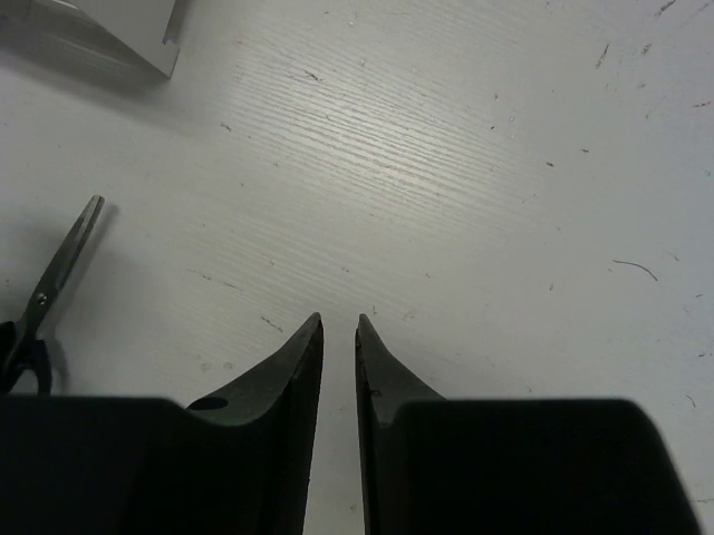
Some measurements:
| the spot at (x=665, y=140) depth from viewpoint | 10 inches |
| the spot at (x=481, y=29) camera range | 10 inches |
| sensor-to-spot at (x=1, y=149) distance | 11 inches |
| camera range to the spot at (x=22, y=291) | 11 inches |
